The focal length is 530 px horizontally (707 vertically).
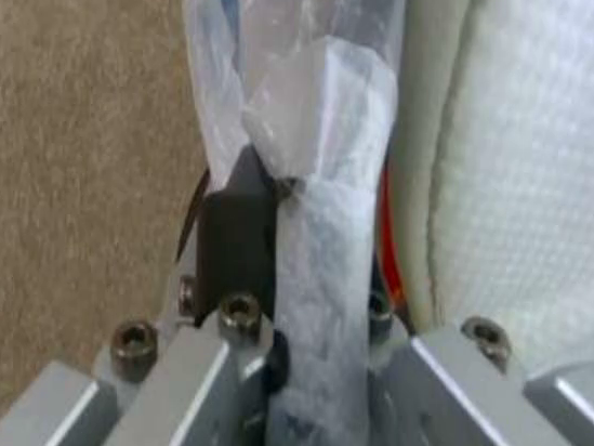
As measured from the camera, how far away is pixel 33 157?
370mm

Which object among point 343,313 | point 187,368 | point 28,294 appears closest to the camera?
point 187,368

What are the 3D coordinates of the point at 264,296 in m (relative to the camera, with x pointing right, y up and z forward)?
(-0.007, -0.011, 0.106)

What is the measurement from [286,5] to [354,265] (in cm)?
5.0

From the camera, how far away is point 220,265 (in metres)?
0.107

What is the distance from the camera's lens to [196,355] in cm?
8.5

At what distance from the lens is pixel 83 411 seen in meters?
0.076

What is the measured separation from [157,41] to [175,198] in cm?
10.1

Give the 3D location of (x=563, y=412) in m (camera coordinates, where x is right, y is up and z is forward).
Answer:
(0.039, -0.021, 0.086)

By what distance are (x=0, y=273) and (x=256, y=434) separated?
1.065ft

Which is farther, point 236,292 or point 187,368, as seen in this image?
point 236,292

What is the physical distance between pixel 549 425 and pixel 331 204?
0.045 meters

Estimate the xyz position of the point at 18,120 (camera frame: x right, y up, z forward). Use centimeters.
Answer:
(-20.9, 5.7, 36.9)

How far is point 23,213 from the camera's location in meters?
0.362

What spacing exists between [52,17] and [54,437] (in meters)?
0.385

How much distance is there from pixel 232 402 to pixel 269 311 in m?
0.019

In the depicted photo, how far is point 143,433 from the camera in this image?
0.071m

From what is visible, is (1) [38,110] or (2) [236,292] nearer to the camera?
(2) [236,292]

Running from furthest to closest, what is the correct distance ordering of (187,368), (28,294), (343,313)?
(28,294) → (343,313) → (187,368)

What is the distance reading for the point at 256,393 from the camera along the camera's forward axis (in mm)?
97

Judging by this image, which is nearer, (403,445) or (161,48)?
(403,445)

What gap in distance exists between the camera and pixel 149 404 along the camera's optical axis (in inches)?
2.98

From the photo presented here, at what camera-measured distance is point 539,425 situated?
0.258 ft
